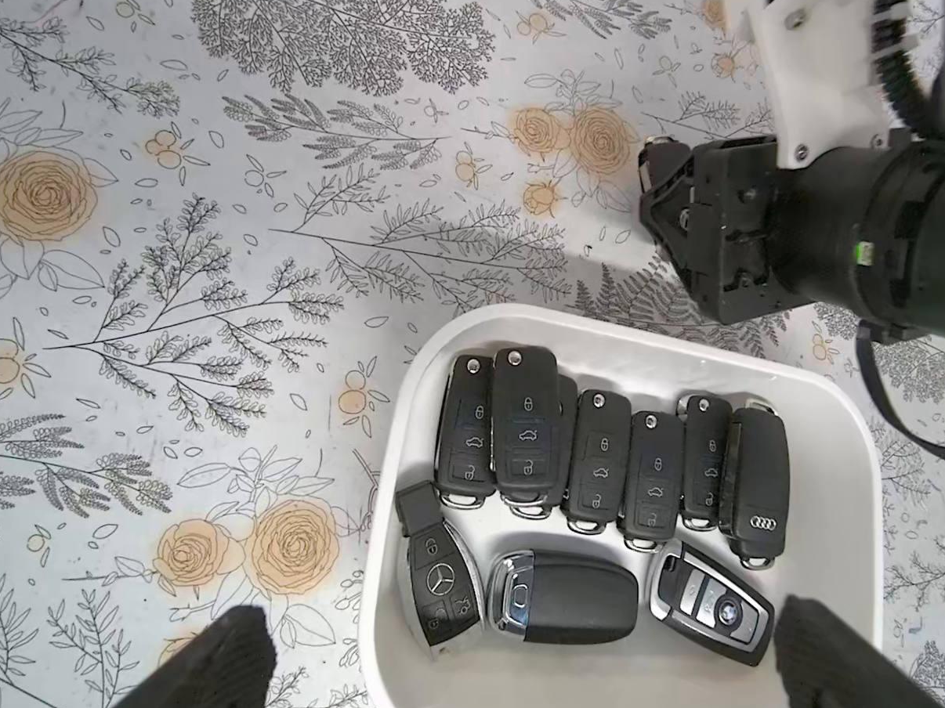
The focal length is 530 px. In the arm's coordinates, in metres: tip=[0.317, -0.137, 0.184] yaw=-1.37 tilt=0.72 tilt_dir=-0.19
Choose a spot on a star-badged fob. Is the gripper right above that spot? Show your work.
Star-badged fob: at (439, 578)
Where the gripper would land: (402, 508)
Gap right in the picture ≈ 0.017 m
Gap up in the picture ≈ -0.030 m
Picture right, in the arm's axes = (cos(yaw), sin(yaw)) = (cos(-1.37), sin(-1.37)) = (0.199, -0.980)
Picture up, in the arm's axes = (-sin(yaw), cos(yaw)) = (0.980, 0.199)
Move = gap right * picture right + gap up * picture up = 0.017 * (0.199, -0.980) + (-0.030) * (0.980, 0.199) = (-0.026, -0.023) m
Goal = tip + move = (0.317, -0.137) + (-0.026, -0.023) = (0.291, -0.160) m
Distance to move = sqrt((-0.026)^2 + (-0.023)^2) = 0.035 m
Lined up (within 0.02 m)? 0.035 >= 0.02, so no
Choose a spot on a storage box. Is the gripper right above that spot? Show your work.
Storage box: at (643, 702)
Where the gripper would land: (402, 508)
Gap right in the picture ≈ 0.114 m
Gap up in the picture ≈ -0.086 m
Picture right, in the arm's axes = (cos(yaw), sin(yaw)) = (cos(-1.37), sin(-1.37)) = (0.199, -0.980)
Picture up, in the arm's axes = (-sin(yaw), cos(yaw)) = (0.980, 0.199)
Move = gap right * picture right + gap up * picture up = 0.114 * (0.199, -0.980) + (-0.086) * (0.980, 0.199) = (-0.062, -0.129) m
Goal = tip + move = (0.317, -0.137) + (-0.062, -0.129) = (0.255, -0.266) m
Distance to move = sqrt((-0.062)^2 + (-0.129)^2) = 0.143 m
Lined up (within 0.02 m)? 0.143 >= 0.02, so no
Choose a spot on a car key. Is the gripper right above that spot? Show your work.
Car key: at (654, 480)
Where the gripper would land: (402, 508)
Gap right in the picture ≈ 0.132 m
Gap up in the picture ≈ 0.009 m
Picture right, in the arm's axes = (cos(yaw), sin(yaw)) = (cos(-1.37), sin(-1.37)) = (0.199, -0.980)
Picture up, in the arm's axes = (-sin(yaw), cos(yaw)) = (0.980, 0.199)
Move = gap right * picture right + gap up * picture up = 0.132 * (0.199, -0.980) + 0.009 * (0.980, 0.199) = (0.035, -0.128) m
Goal = tip + move = (0.317, -0.137) + (0.035, -0.128) = (0.352, -0.265) m
Distance to move = sqrt(0.035^2 + (-0.128)^2) = 0.133 m
Lined up (within 0.02 m)? 0.133 >= 0.02, so no
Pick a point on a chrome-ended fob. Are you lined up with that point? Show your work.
Chrome-ended fob: at (706, 604)
Where the gripper would land: (402, 508)
Gap right in the picture ≈ 0.162 m
Gap up in the picture ≈ -0.052 m
Picture right, in the arm's axes = (cos(yaw), sin(yaw)) = (cos(-1.37), sin(-1.37)) = (0.199, -0.980)
Picture up, in the arm's axes = (-sin(yaw), cos(yaw)) = (0.980, 0.199)
Move = gap right * picture right + gap up * picture up = 0.162 * (0.199, -0.980) + (-0.052) * (0.980, 0.199) = (-0.019, -0.169) m
Goal = tip + move = (0.317, -0.137) + (-0.019, -0.169) = (0.298, -0.306) m
Distance to move = sqrt((-0.019)^2 + (-0.169)^2) = 0.170 m
Lined up (within 0.02 m)? 0.170 >= 0.02, so no
